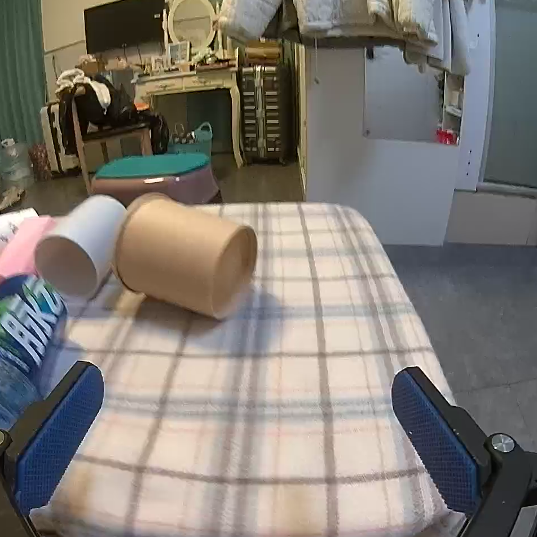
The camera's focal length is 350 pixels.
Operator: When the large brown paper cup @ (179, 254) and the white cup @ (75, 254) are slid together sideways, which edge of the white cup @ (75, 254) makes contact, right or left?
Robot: right
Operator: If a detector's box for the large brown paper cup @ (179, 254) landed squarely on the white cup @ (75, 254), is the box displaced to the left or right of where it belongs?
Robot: left
